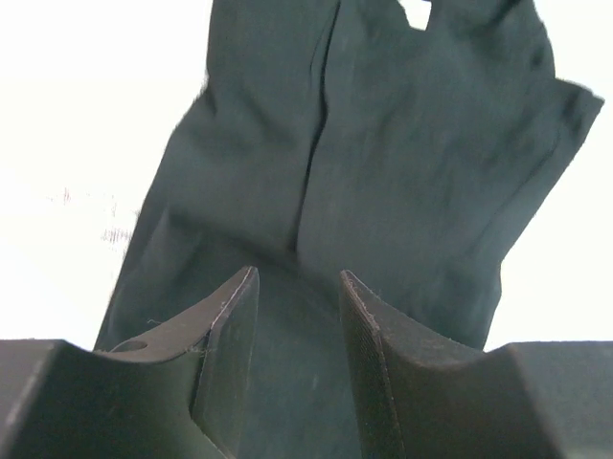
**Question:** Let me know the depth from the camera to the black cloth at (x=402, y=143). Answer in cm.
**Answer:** 25.2 centimeters

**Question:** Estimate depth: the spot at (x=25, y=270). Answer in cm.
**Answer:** 18.7 centimeters

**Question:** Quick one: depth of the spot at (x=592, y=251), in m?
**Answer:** 0.321 meters

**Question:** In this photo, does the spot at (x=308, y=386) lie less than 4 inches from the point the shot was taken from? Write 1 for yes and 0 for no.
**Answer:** 0

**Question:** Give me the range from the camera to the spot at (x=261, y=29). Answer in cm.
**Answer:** 21.7 centimeters

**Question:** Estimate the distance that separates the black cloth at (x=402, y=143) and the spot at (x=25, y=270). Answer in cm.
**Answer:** 23.1 centimeters

